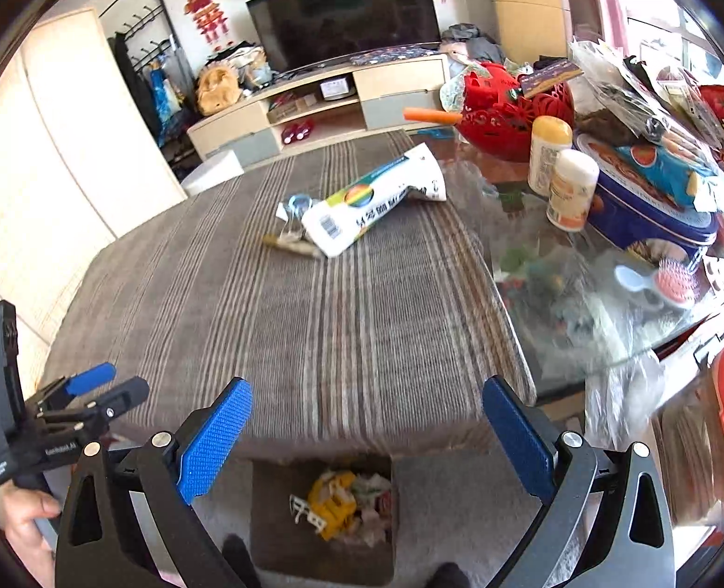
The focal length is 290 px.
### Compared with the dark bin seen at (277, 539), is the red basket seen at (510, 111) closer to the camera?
Yes

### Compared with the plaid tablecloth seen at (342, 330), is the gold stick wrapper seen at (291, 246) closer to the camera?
No

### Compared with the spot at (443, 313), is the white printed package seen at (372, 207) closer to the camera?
No

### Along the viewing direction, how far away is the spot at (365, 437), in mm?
Around 189mm

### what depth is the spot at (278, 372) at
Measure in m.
Around 0.23m

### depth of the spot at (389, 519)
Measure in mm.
Around 400mm

